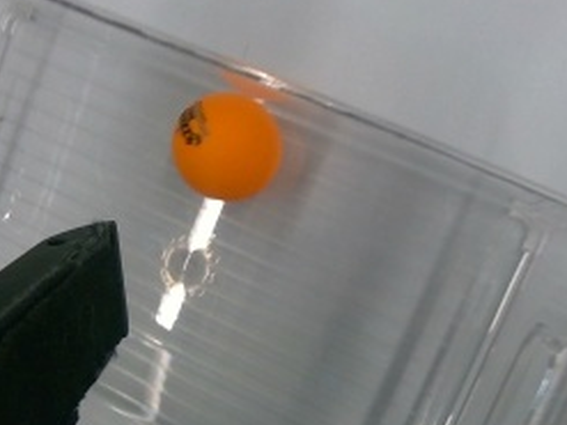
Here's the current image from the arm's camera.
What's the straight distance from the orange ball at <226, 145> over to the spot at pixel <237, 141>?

Going straight from the orange ball at <226, 145> to the spot at pixel <237, 141> covers 4 mm.

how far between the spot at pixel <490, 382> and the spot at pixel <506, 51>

The vector from the spot at pixel <490, 382> to the spot at pixel <506, 51> has a length of 132 mm.

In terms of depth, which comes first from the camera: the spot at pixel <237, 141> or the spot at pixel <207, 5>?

From the camera's viewpoint, the closer of the spot at pixel <237, 141> and the spot at pixel <207, 5> is the spot at pixel <237, 141>.

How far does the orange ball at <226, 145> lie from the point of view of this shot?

From where the picture was taken, the orange ball at <226, 145> is about 173 mm away.

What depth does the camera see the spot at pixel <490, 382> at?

The z-distance from the camera to the spot at pixel <490, 382> is 195 mm.

